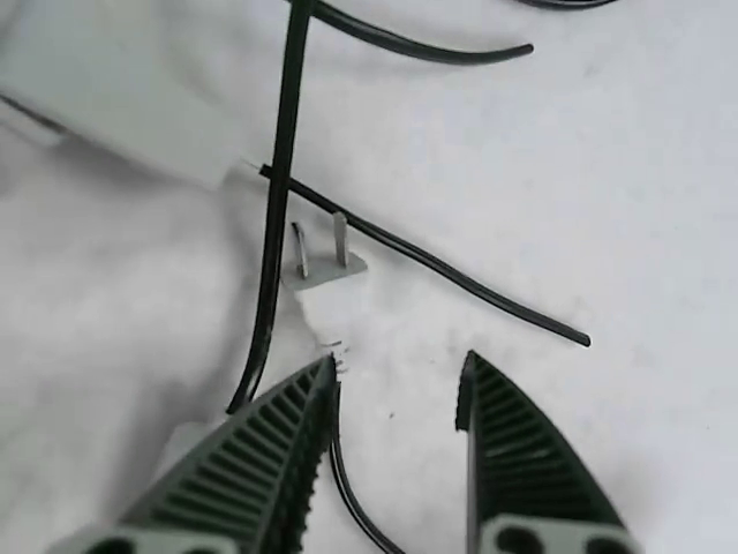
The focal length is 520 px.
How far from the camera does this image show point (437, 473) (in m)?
0.210

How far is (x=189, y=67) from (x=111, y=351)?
89 mm

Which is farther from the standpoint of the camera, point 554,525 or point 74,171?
point 74,171

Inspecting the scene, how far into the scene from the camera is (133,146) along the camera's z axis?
0.422 ft

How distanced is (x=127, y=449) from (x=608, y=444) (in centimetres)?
20.0

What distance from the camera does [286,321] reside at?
0.176 metres

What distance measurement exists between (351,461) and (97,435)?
0.089 metres

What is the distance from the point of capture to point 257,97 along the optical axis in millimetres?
165

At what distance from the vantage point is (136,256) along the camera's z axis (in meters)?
0.156

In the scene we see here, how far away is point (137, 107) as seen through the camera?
0.416ft

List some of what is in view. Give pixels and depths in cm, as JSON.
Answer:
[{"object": "two-prong plug", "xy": [325, 281], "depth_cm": 16.7}]

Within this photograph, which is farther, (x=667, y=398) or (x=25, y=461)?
(x=667, y=398)

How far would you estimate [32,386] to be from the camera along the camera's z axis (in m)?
0.157

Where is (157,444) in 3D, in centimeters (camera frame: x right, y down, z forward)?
(-6.5, 5.6, 17.0)

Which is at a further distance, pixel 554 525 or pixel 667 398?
pixel 667 398

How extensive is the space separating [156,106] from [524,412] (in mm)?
109

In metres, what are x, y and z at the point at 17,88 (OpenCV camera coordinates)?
(-0.077, -0.041, 0.118)

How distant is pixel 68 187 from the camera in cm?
14.8
